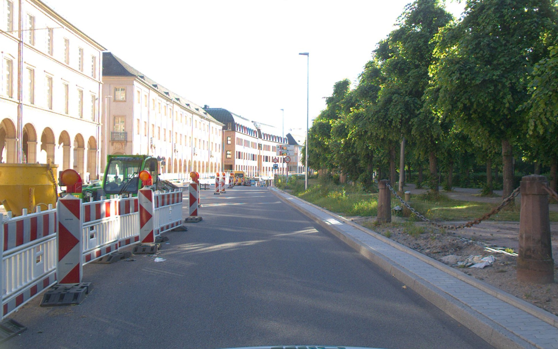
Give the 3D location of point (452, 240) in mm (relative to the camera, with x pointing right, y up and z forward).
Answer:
(3072, -1197, 8539)

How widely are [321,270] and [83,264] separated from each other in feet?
11.7

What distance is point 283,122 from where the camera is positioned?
5632 centimetres

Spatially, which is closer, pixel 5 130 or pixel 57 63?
pixel 5 130

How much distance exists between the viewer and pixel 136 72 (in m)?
73.7

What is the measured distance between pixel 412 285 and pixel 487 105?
12067 millimetres

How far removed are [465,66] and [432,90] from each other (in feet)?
10.8

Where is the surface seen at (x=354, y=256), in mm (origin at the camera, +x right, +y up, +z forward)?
(1337, -1514, 8810)

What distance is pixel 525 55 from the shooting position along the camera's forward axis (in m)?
15.7

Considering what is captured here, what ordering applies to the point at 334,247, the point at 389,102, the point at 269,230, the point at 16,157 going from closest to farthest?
the point at 334,247 < the point at 269,230 < the point at 389,102 < the point at 16,157

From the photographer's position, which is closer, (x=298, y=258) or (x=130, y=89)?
(x=298, y=258)

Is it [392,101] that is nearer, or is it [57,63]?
[392,101]

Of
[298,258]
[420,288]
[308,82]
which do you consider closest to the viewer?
[420,288]

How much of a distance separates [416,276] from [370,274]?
3.19ft

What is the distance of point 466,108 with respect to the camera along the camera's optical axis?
16881 mm

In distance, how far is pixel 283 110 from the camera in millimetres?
56125

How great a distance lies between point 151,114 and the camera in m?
69.5

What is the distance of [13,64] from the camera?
32.6 meters

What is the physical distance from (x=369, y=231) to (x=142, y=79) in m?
65.2

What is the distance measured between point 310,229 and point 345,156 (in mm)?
32722

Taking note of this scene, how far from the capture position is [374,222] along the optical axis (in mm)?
11863

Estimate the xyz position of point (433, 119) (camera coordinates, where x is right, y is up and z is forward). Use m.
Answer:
(6.81, 2.26, 21.36)

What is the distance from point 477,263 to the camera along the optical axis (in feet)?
22.4
